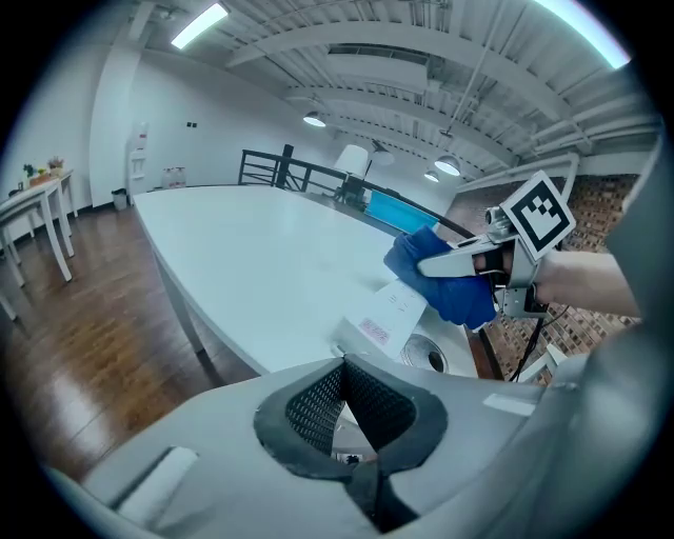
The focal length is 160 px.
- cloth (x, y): <443, 282>
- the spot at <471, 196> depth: 316.2 cm.
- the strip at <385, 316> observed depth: 14.9 cm.
